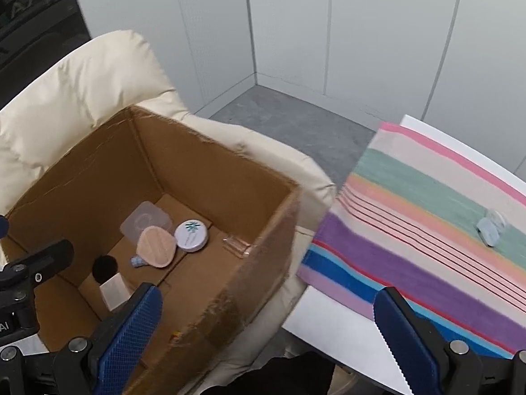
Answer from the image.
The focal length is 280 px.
1. Would a gripper nudging the striped cloth seen at x=400, y=222 straight to the image's closest side edge push it right or left?
right
2. If I add a logo on one half, which half makes it overlap the part of the cardboard box seen at x=141, y=157, left or right?
left
